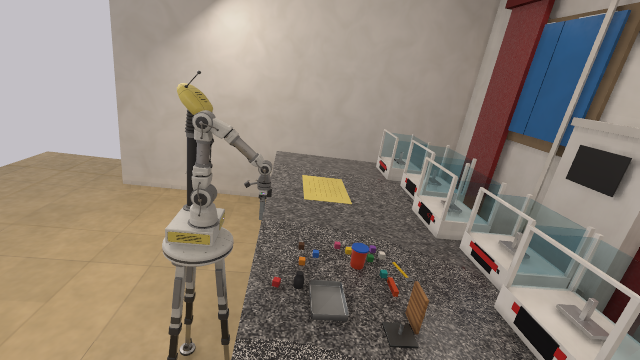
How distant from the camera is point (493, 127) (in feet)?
11.419

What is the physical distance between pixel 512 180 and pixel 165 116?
424.8 centimetres

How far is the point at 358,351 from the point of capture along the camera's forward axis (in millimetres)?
1160

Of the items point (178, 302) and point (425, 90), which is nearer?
point (178, 302)

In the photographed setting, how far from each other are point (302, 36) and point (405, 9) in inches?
51.98

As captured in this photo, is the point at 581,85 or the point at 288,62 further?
the point at 288,62

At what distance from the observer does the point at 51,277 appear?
242.0 cm

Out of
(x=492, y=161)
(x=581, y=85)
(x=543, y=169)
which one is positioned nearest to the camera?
(x=581, y=85)

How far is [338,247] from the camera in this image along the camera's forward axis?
5.971ft

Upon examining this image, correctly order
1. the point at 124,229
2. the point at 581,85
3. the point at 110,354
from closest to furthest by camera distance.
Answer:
the point at 110,354, the point at 581,85, the point at 124,229

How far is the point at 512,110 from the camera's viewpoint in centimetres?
323.8

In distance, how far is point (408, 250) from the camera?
193.1 cm

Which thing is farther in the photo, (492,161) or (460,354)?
(492,161)

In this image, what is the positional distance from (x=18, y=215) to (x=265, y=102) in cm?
291.9

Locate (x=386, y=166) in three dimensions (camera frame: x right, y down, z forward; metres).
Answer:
(0.735, -0.149, 3.345)

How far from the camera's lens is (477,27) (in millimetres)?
3891

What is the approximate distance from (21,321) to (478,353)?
2.765 m

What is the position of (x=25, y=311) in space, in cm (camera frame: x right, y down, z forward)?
(-204.0, 91.1, 209.6)

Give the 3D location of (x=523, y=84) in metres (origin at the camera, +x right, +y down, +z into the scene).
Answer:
(2.120, -0.995, 3.152)

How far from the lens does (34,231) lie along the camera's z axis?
2939mm

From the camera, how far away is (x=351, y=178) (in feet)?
10.331

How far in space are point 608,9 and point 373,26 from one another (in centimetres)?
221.4

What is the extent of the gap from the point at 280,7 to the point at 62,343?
12.264 feet
